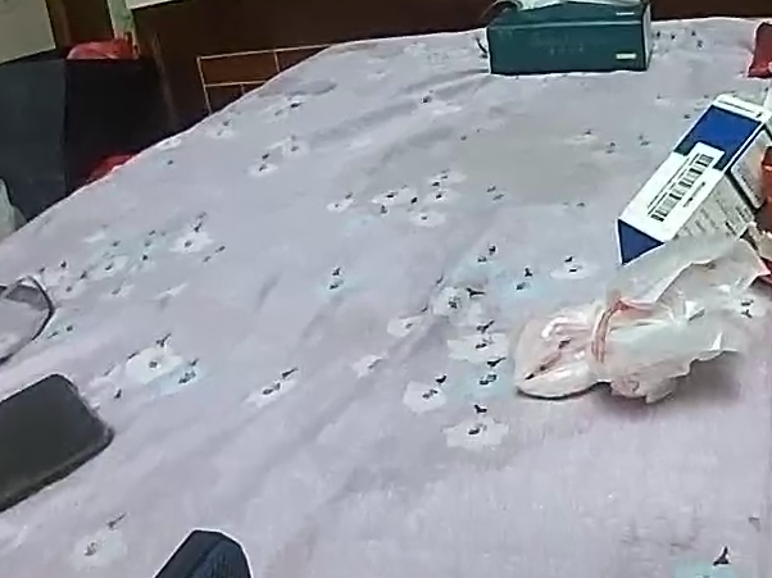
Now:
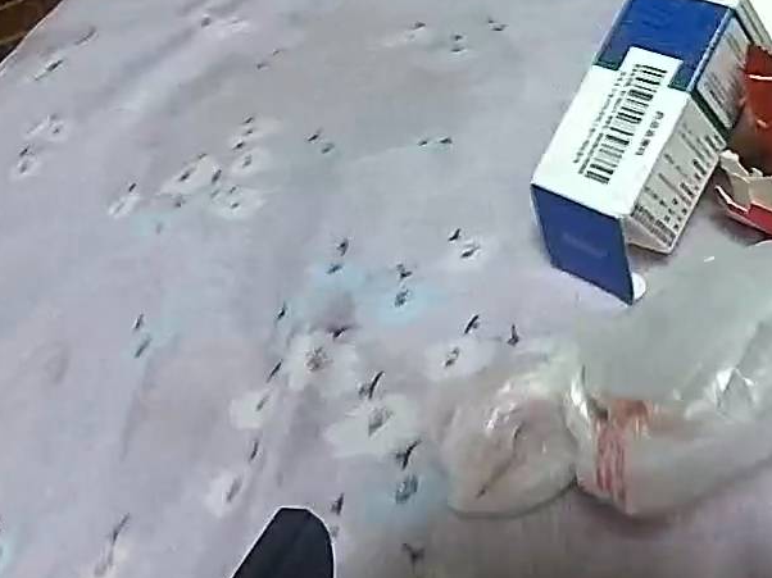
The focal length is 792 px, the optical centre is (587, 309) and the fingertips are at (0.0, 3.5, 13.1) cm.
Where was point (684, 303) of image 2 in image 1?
[657, 256]
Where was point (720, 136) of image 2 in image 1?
[748, 210]
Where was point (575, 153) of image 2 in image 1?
[647, 202]
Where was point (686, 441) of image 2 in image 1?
[641, 325]
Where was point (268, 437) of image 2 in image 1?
[407, 340]
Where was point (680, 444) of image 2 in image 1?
[644, 320]
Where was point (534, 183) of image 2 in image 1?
[619, 219]
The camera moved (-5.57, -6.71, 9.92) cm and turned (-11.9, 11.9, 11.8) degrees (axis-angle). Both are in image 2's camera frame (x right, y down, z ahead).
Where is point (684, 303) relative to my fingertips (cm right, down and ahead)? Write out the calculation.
Same point in image 1: (657, 256)
Lens distortion: small
Without the rotation = (657, 256) rotated by (11.9, -11.9, -11.8) degrees = (462, 89)
Shift in x = 462 − 684 = -222 px
Pixels from centre = 462 − 587 = -125 px
Depth = (focal length × move right − pixels from centre × move ahead) ÷ shift = (792 × (-5.57) − (-125) × 9.92) ÷ (-222) = (-4411.44 − (-1240)) ÷ (-222) = -3171.44 ÷ (-222) = 14.3 cm
Right of the camera = (x − centre x) × depth ÷ focal length = (684 − 587) × 14.3 ÷ 792 = 1.8 cm
Down from the camera = (y − centre y) × depth ÷ focal length = (303 − 309) × 14.3 ÷ 792 = -0.1 cm
Offset = (right, down, depth) − fingertips = (1.8, -0.1, 14.3) − (0.0, 3.5, 13.1) = (1.8, -3.6, 1.2) cm
Is that point where the fingertips would close? no
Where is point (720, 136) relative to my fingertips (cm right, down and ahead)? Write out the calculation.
Same point in image 1: (748, 210)
Lens distortion: small
Without the rotation = (748, 210) rotated by (11.9, -11.9, -11.8) degrees = (544, 24)
Shift in x = 544 − 720 = -176 px
Pixels from centre = 544 − 587 = -43 px
Depth = (focal length × move right − pixels from centre × move ahead) ÷ shift = (792 × (-5.57) − (-43) × 9.92) ÷ (-176) = (-4411.44 − (-426.56)) ÷ (-176) = -3984.88 ÷ (-176) = 22.6 cm
Right of the camera ≈ 3.9 cm
Down from the camera ≈ -5.1 cm
Offset = (right, down, depth) − fingertips = (3.9, -5.1, 22.6) − (0.0, 3.5, 13.1) = (3.9, -8.6, 9.5) cm
Is that point where the fingertips would close? no
